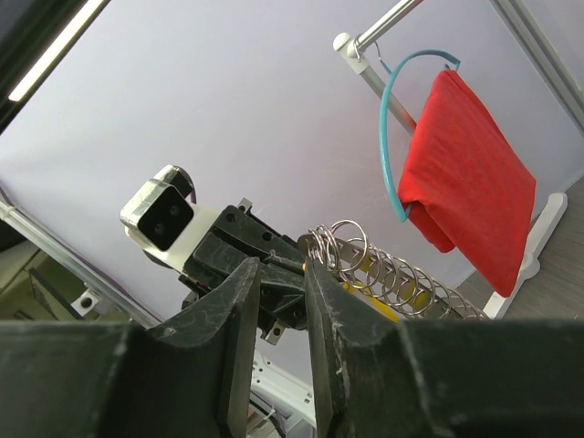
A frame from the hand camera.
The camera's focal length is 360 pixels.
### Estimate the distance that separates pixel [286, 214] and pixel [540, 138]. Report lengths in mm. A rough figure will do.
606

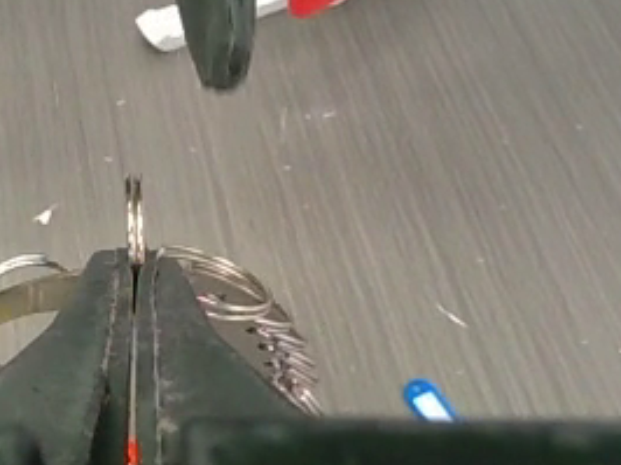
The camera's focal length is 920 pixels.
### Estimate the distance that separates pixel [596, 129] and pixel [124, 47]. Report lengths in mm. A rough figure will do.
395

